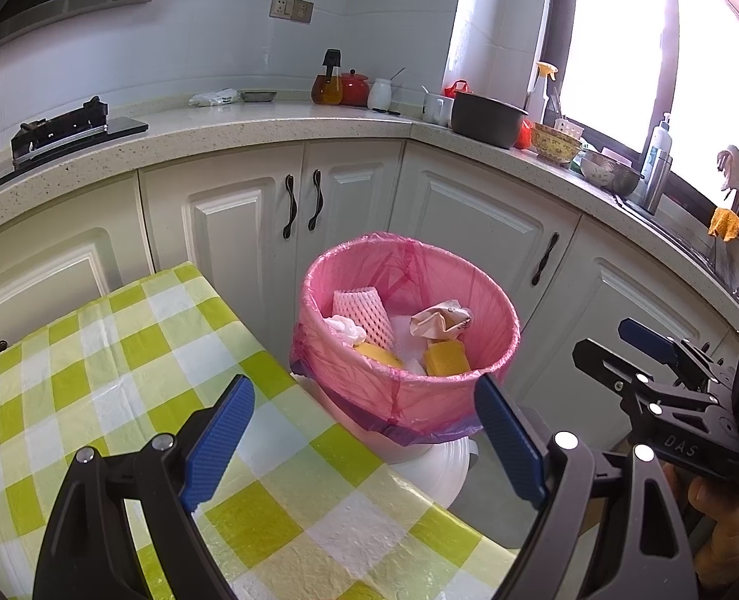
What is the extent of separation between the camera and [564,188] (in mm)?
475

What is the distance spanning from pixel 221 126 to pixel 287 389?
1.151ft

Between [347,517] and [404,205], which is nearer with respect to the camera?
[347,517]

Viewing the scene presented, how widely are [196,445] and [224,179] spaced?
457 mm

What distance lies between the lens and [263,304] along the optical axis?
0.64 m

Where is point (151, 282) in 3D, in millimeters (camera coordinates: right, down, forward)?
(-312, -24, 365)

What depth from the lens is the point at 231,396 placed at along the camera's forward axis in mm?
90

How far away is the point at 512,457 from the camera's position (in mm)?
75

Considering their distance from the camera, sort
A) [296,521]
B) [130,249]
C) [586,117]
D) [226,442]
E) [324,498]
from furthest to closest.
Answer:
[586,117]
[130,249]
[324,498]
[296,521]
[226,442]

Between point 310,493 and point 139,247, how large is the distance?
1.321 feet

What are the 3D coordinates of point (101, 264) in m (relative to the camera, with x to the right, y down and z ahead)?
(-0.387, -0.051, 0.322)

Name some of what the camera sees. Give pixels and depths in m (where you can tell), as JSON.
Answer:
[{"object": "green-and-white checked tablecloth", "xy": [115, 393], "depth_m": 0.227}, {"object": "pink foam net", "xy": [364, 313]}, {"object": "pink liner", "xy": [416, 393], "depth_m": 0.242}]

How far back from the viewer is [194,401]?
0.25 metres

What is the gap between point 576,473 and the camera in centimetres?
5.5

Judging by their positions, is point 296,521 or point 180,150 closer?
point 296,521

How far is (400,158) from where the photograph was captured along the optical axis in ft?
2.35

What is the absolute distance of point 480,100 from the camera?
0.53 meters

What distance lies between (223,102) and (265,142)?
45.6cm
